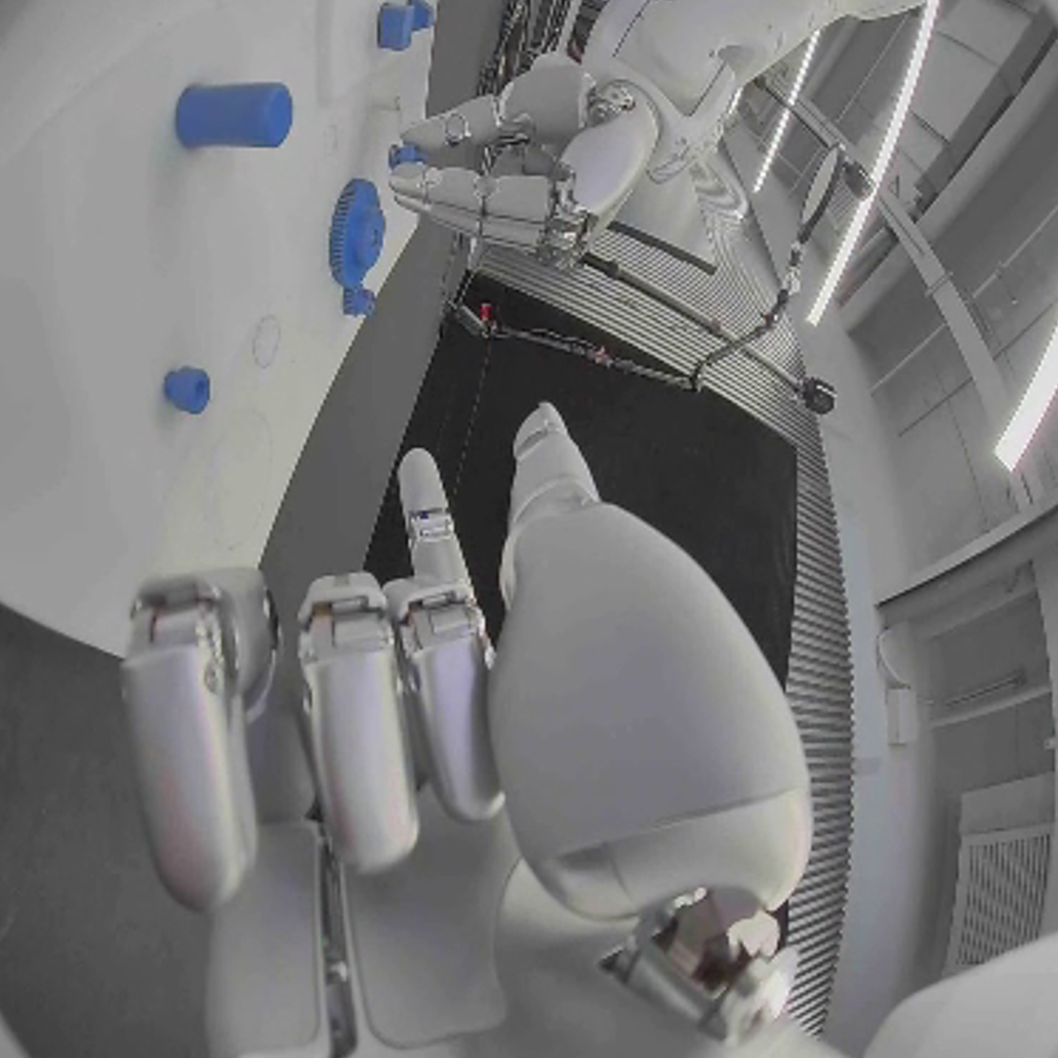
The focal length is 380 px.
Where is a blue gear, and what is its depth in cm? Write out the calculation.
Pixel: (353, 231)
Endpoints: (357, 180), (357, 285)
Size in pixels = 285 - 180 = 105 px
Real size ~ 6.0 cm
Distance from the camera = focal length * real size / size in pixels = 380 * 6.0 / 105 = 21.7 cm
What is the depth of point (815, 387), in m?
0.900
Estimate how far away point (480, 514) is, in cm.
83.6
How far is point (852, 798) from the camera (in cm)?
91.0
